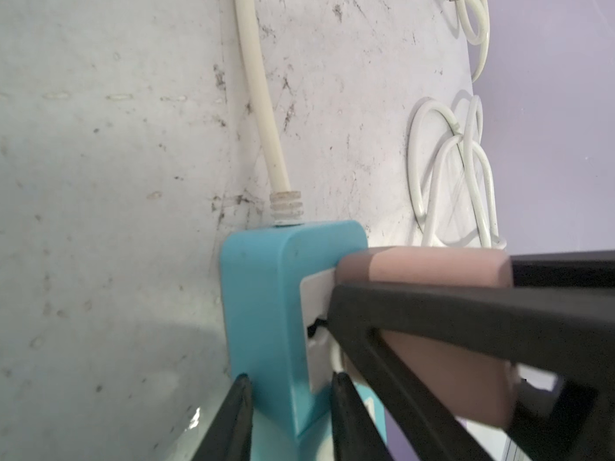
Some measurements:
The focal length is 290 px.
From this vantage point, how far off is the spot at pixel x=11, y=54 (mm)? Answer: 66
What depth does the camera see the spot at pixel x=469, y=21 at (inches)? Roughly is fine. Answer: 13
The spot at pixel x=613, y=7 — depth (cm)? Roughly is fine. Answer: 32
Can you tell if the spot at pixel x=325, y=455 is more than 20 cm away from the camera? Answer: nope
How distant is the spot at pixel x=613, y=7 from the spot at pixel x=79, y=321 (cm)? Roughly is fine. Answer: 51
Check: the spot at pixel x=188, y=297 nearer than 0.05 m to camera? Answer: nope
